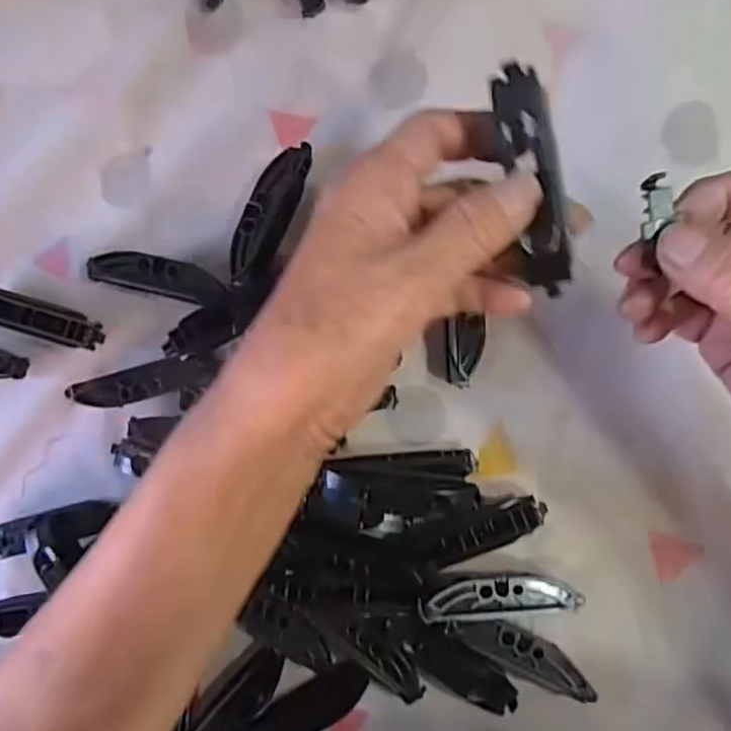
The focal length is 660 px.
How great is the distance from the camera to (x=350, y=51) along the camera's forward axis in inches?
13.94

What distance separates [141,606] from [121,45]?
298mm

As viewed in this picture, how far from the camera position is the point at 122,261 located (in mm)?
351

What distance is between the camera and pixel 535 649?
33.1 cm

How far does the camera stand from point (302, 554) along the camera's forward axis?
0.33 metres

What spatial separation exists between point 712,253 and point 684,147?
13.0 cm

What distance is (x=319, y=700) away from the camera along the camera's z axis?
0.34 meters

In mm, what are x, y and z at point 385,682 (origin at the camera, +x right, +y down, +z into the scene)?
(10, 161, 336)

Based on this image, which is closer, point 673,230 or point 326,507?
point 673,230

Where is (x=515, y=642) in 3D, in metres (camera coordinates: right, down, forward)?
(0.074, 0.138, 0.330)

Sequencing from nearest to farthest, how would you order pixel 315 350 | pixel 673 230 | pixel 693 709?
pixel 315 350
pixel 673 230
pixel 693 709

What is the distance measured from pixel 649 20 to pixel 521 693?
13.36 inches

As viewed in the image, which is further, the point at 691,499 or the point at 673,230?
the point at 691,499

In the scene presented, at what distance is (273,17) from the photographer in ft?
1.18

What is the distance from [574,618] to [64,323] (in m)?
0.31

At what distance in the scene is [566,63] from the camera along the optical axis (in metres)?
0.34

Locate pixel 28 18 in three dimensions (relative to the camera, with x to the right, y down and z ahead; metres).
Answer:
(-0.188, -0.194, 0.370)

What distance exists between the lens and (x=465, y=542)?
329 millimetres

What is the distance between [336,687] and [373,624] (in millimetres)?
38

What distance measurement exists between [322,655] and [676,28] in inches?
14.19

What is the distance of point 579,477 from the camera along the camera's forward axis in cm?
34.2

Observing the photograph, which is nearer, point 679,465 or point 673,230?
point 673,230

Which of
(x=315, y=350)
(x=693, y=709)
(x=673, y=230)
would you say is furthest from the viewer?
(x=693, y=709)
